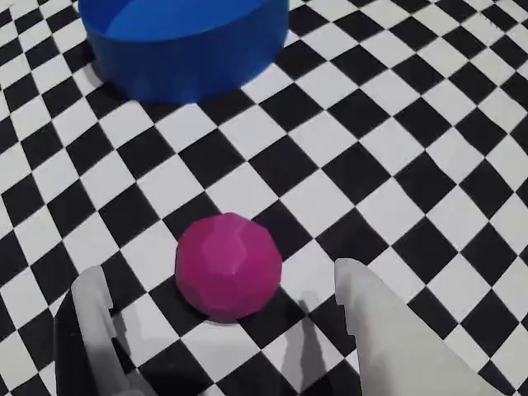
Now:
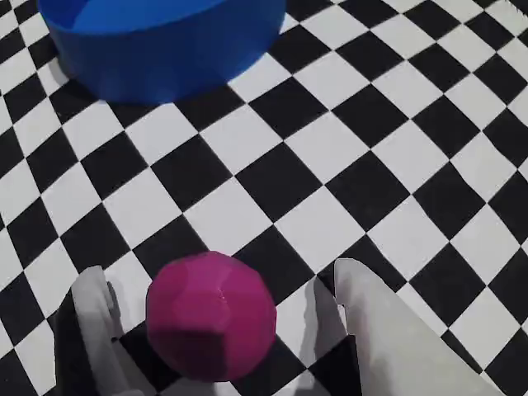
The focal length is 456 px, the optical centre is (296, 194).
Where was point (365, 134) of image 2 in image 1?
[354, 129]
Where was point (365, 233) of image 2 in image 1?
[354, 206]
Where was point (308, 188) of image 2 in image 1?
[307, 171]
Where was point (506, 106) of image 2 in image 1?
[477, 106]
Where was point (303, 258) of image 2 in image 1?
[303, 225]
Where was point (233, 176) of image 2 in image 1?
[247, 161]
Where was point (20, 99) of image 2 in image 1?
[57, 98]
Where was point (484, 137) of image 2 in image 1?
[456, 131]
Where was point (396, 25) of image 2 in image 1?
[382, 39]
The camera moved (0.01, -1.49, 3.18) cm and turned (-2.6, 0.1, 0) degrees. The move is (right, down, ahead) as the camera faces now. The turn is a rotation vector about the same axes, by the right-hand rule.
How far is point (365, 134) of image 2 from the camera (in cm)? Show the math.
Same point in image 1: (354, 129)
Lens distortion: small
Corrected for the turn = (354, 129) rotated by (2.6, -0.1, 0) degrees = (354, 108)
Shift in y = 108 − 134 = -26 px
Pixels from centre = 108 − 194 = -86 px
Depth = (focal length × move down − pixels from centre × move ahead) / shift = (456 × (-1.49) − (-86) × 3.18) / (-26) = (-679.44 − (-273.48)) / (-26) = -405.96 / (-26) = 15.6 cm
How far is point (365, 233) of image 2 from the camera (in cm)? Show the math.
Same point in image 1: (354, 206)
Lens distortion: small
Corrected for the turn = (354, 206) rotated by (2.6, -0.1, 0) degrees = (353, 185)
Shift in y = 185 − 233 = -48 px
Pixels from centre = 185 − 194 = -9 px
Depth = (focal length × move down − pixels from centre × move ahead) / shift = (456 × (-1.49) − (-9) × 3.18) / (-48) = (-679.44 − (-28.62)) / (-48) = -650.82 / (-48) = 13.6 cm
